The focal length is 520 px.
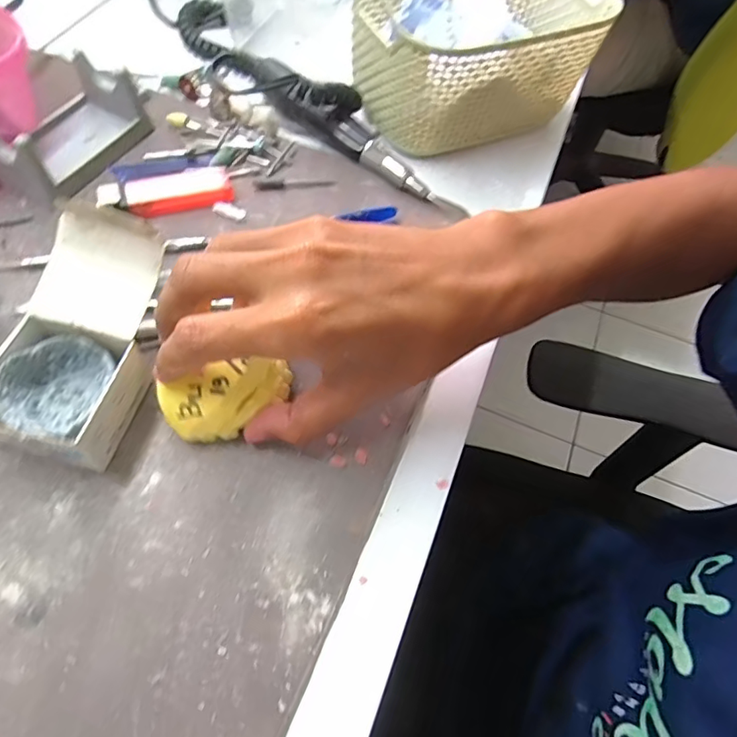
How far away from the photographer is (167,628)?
21.1cm

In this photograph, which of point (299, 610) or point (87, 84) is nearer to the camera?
point (299, 610)

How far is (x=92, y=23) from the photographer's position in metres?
0.44

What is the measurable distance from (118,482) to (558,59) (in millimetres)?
362

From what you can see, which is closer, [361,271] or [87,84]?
[361,271]

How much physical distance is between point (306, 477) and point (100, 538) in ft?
0.31

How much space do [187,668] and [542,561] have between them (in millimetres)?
352

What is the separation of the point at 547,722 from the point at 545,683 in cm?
2.6

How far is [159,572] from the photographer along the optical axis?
220mm

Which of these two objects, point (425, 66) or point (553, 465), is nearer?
point (425, 66)

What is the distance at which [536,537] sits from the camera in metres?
0.49

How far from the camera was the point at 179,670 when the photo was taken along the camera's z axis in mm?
202

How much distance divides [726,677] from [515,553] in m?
0.26

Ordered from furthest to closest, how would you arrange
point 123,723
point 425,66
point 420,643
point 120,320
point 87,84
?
point 420,643
point 87,84
point 425,66
point 120,320
point 123,723

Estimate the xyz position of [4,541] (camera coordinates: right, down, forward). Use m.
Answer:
(-0.158, 0.075, 0.218)

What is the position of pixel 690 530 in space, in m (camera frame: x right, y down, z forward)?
(0.211, 0.107, 0.349)

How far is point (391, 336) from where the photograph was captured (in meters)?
0.21

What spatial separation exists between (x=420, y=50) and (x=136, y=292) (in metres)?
0.21

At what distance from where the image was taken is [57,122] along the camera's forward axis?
34.3cm

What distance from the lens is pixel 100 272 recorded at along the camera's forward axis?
0.24 meters

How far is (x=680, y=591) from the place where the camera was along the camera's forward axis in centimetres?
29.2

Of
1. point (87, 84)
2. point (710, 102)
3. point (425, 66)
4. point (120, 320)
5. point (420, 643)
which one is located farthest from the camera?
point (710, 102)

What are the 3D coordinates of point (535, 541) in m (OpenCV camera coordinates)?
(0.153, 0.160, 0.484)
